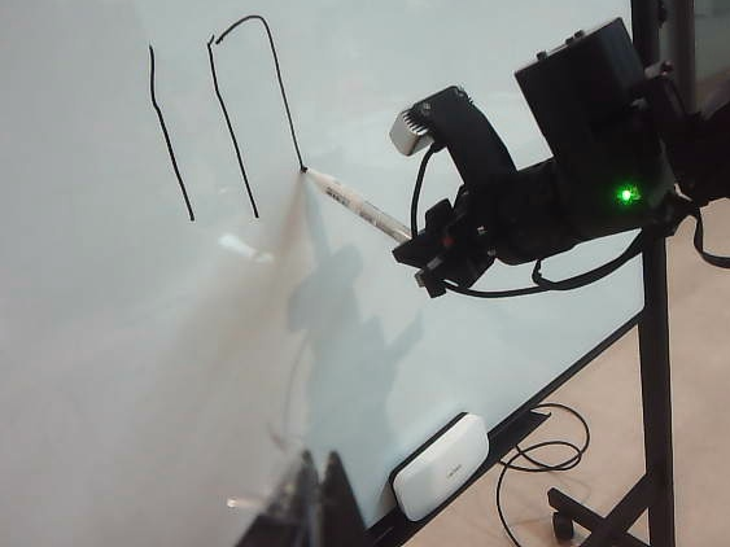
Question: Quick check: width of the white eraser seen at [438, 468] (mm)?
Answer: 64 millimetres

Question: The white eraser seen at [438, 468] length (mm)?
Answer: 131 millimetres

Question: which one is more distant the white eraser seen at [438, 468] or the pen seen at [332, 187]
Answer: the white eraser

